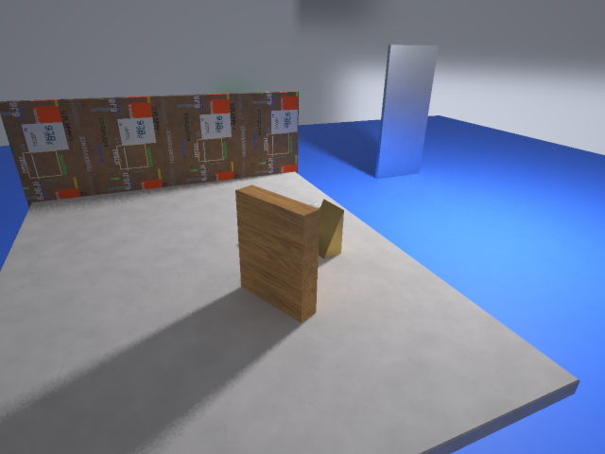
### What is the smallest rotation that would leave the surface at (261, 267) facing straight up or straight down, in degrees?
90

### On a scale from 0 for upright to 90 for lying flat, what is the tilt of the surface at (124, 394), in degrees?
90

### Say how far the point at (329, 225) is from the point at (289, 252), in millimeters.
263

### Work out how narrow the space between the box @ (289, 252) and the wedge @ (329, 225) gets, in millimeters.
160

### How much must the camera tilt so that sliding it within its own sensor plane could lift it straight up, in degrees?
26

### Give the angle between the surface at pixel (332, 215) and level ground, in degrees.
66

